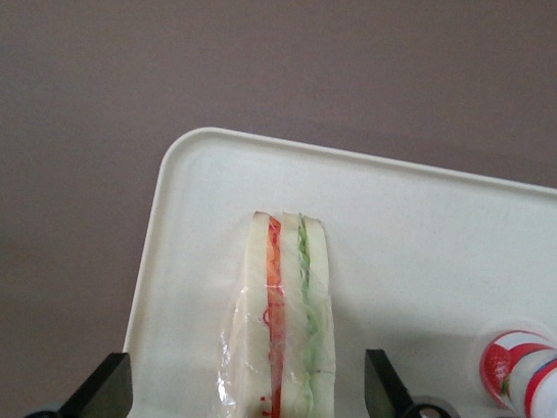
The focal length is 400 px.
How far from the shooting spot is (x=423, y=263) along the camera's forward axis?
0.260m

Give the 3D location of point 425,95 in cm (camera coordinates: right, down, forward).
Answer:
(9.9, -7.7, 26.9)

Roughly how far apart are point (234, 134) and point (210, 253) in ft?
0.272

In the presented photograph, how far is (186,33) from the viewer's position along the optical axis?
28.3cm

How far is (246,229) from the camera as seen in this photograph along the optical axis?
270mm

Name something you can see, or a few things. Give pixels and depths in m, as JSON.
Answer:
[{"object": "tray", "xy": [426, 246], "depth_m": 0.261}, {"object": "sandwich", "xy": [286, 339], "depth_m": 0.191}]

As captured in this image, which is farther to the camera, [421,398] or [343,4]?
[343,4]

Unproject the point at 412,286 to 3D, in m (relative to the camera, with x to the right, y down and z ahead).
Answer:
(0.088, 0.051, 0.260)

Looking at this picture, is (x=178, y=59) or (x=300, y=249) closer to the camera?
(x=300, y=249)

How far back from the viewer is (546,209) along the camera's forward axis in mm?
257

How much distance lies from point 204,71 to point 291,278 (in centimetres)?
16.2

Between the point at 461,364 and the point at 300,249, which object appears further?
the point at 461,364

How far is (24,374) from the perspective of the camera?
280mm

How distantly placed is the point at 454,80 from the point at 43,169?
11.67 inches

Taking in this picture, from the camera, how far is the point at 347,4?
0.276 m

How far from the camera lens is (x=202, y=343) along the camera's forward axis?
268 mm

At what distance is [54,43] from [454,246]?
0.319m

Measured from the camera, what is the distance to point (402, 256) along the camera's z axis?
0.858ft
